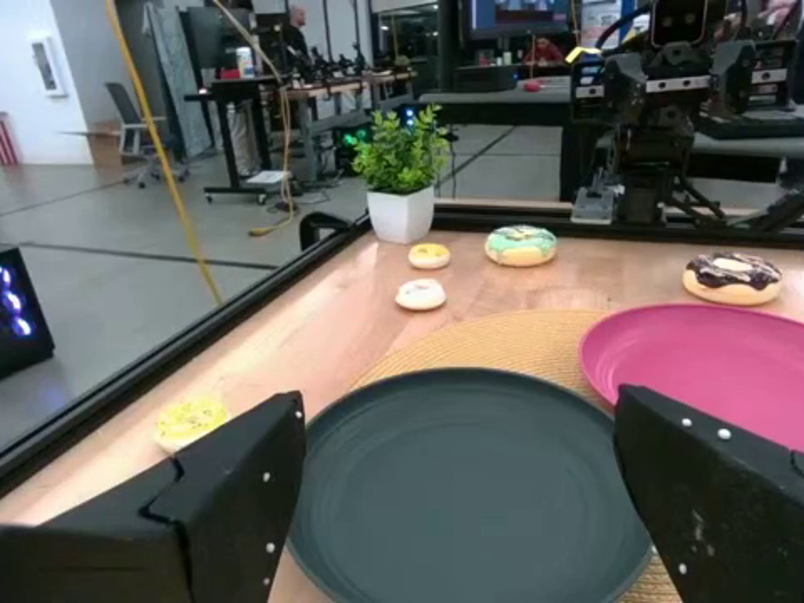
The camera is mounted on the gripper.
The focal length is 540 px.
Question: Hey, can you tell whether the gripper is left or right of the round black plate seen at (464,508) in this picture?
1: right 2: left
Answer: 2: left

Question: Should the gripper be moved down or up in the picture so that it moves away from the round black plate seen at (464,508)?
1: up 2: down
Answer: 1: up

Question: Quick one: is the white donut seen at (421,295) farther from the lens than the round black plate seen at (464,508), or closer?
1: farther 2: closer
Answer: 1: farther

